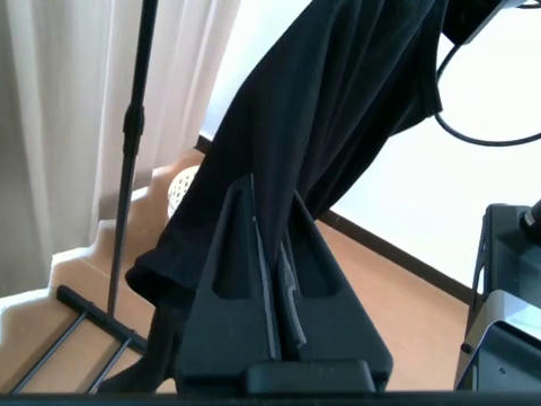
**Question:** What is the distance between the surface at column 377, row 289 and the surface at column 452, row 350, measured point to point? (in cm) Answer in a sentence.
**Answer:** Measured in 3D, the distance from the surface at column 377, row 289 to the surface at column 452, row 350 is 36.2 cm.

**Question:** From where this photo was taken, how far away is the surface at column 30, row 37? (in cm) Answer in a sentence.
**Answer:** The surface at column 30, row 37 is at a depth of 57.8 cm.

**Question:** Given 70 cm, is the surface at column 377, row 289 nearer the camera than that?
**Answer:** no

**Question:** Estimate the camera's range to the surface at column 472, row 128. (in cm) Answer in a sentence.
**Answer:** From where the picture was taken, the surface at column 472, row 128 is about 131.8 cm away.

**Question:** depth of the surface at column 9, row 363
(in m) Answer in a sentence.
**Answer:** The surface at column 9, row 363 is at a depth of 0.942 m.

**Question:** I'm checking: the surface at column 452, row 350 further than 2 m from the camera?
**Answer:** no

